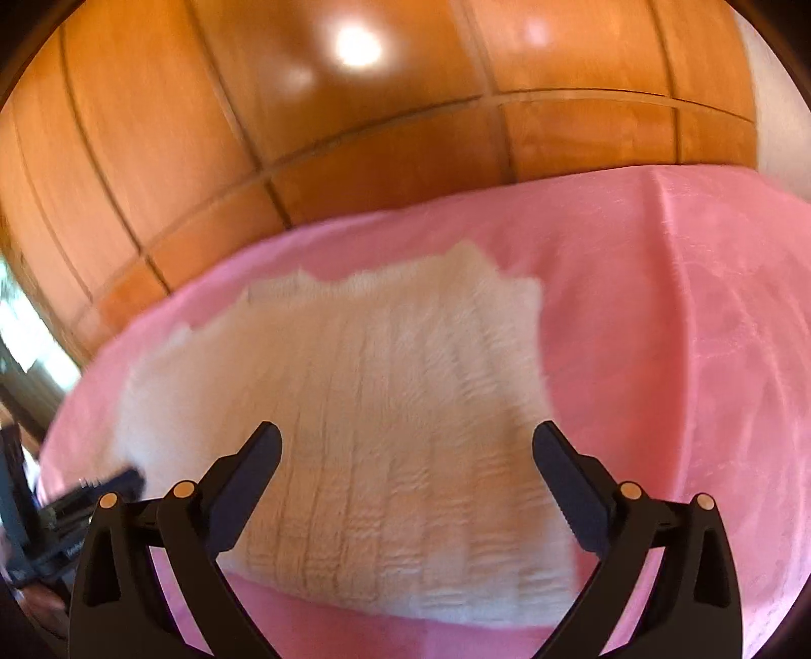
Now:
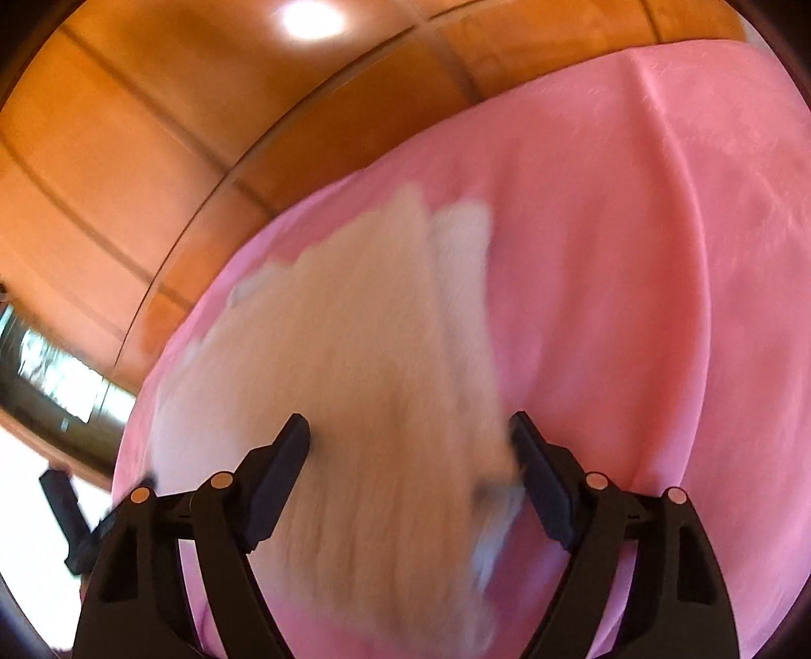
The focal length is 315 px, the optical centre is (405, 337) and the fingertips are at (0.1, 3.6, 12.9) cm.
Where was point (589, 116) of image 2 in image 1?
[616, 224]
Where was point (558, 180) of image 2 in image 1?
[590, 270]
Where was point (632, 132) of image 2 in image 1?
[647, 244]
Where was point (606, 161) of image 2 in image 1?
[626, 264]
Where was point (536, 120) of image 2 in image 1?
[571, 215]
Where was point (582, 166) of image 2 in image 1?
[608, 264]
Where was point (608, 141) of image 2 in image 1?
[628, 247]
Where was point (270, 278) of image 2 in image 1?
[303, 289]
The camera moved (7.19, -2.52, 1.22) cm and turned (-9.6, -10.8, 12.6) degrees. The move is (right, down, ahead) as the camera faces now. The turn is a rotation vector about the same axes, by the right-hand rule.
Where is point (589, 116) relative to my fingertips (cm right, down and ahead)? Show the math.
Same point in image 1: (616, 224)
Lens distortion: large, but it has little effect on this depth
Corrected for the turn = (616, 224) rotated by (9.6, 10.8, -12.6) degrees = (698, 69)
Parallax in x = 698 - 589 = 109 px
Pixels from centre = 698 - 405 = 293 px
Depth = (focal length · move right - pixels from centre · move ahead) / parallax = (315 · 7.19 - 293 · 1.22) / 109 = (2264.85 - 357.46) / 109 = 1907.39 / 109 = 17.5 cm
Right of the camera ≈ 15.0 cm
Down from the camera ≈ -18.0 cm
Offset = (right, down, depth) - fingertips = (15.0, -18.0, 17.5) - (0.1, 3.6, 12.9) = (14.9, -21.6, 4.6) cm
Between the fingers? no
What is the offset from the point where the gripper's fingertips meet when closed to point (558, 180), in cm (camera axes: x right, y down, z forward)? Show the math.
Same point in image 1: (590, 270)
Lens distortion: too large to triangulate
Estimated depth ≈ 15.7 cm
Right of the camera ≈ 9.3 cm
Down from the camera ≈ -9.6 cm
Offset = (right, down, depth) - fingertips = (9.3, -9.6, 15.7) - (0.1, 3.6, 12.9) = (9.2, -13.2, 2.8) cm
Between the fingers? no
